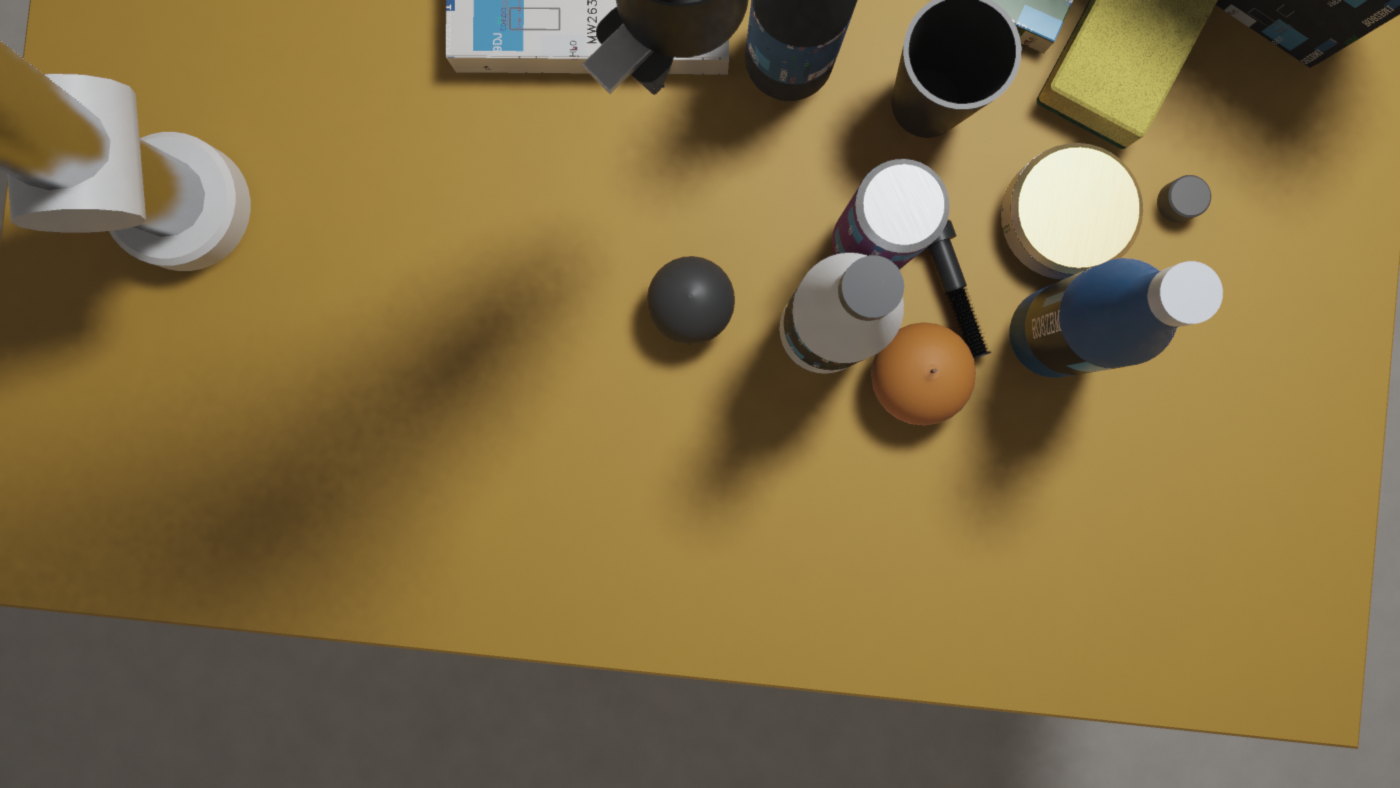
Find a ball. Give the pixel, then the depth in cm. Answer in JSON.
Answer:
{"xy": [690, 300], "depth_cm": 77.3}

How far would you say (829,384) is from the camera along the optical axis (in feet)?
2.72

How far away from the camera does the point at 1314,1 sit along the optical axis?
30.19 inches

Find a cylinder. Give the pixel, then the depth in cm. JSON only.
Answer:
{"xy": [1184, 199], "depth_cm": 80.9}

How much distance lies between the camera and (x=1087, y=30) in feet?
2.62

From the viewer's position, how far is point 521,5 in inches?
31.59

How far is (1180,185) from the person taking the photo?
31.87 inches

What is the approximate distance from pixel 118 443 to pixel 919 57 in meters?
0.58

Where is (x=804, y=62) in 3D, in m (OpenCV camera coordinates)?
(0.063, -0.199, 0.749)

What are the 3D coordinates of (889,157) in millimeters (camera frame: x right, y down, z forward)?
(127, -158, 833)

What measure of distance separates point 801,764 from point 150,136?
1113 millimetres

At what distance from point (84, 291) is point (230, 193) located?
128mm

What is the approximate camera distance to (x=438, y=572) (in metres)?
0.82

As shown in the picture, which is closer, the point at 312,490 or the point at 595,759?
the point at 312,490

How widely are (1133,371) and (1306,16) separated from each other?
24.6cm

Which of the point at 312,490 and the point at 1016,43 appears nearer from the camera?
the point at 1016,43

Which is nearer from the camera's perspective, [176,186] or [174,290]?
[176,186]

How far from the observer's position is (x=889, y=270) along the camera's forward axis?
599 millimetres

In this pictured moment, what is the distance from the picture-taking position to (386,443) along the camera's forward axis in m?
0.83
